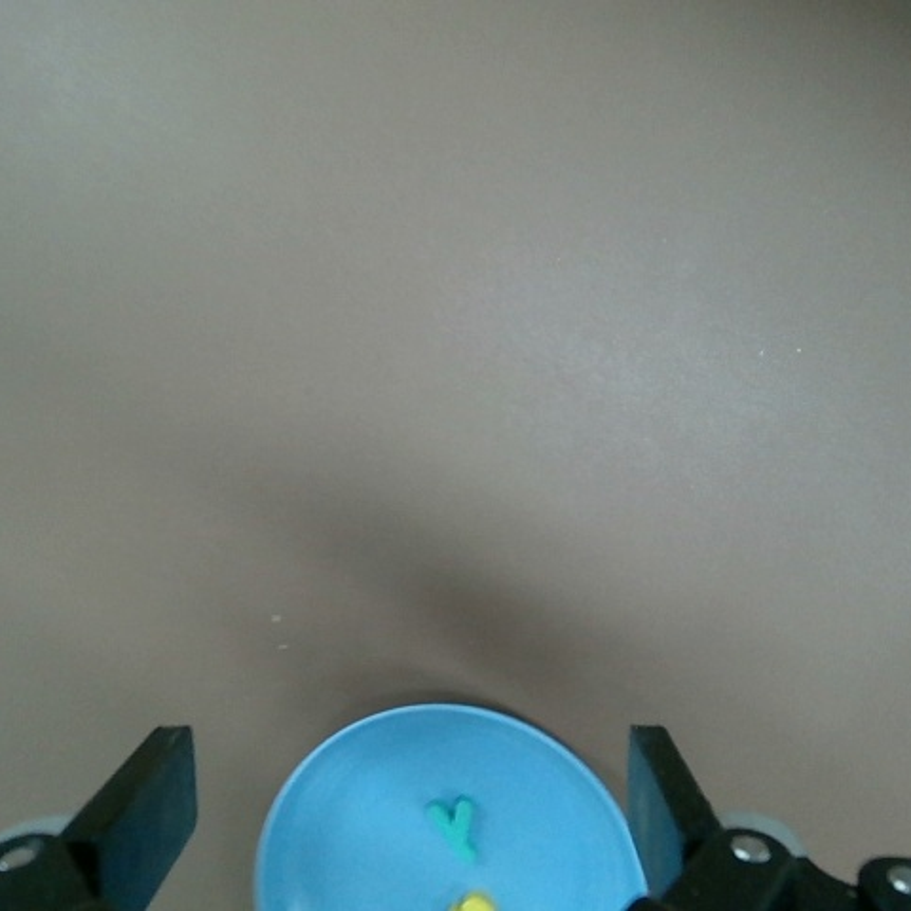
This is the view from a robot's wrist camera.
Prompt: How much do I need to move up or down, in my own frame, to center the gripper on the blue plate located at 435,807, in m? Positive means down.
Response: +0.135

Prompt: How far does the TCP still need to travel forward to reach the level of the blue plate located at 435,807, in m?
Response: 0.205

